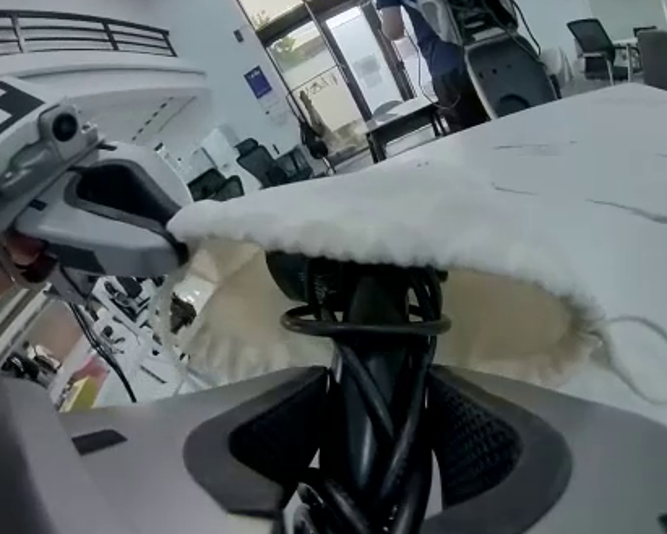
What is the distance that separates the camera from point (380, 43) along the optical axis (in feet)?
9.618

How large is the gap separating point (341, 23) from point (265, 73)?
1453 mm

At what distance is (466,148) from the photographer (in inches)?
13.78

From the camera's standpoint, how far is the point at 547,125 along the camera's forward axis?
26.1 centimetres

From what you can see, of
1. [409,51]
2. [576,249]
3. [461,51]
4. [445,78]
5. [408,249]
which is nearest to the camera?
[408,249]

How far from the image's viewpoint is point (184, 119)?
3.593 meters

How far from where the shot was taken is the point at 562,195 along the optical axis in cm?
16.7

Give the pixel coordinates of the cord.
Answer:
(349, 516)

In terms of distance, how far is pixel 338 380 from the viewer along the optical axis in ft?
0.326

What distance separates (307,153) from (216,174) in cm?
247.9

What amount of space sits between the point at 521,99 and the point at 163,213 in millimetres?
1063

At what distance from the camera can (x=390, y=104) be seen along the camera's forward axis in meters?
1.629

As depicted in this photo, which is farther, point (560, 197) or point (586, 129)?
point (586, 129)

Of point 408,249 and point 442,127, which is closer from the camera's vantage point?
point 408,249

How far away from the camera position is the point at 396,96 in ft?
11.200

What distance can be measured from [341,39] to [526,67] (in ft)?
12.465

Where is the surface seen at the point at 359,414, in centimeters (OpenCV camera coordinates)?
(0.9, 6.0, 9.2)

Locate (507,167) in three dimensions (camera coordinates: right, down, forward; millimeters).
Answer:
(220, -126, 249)
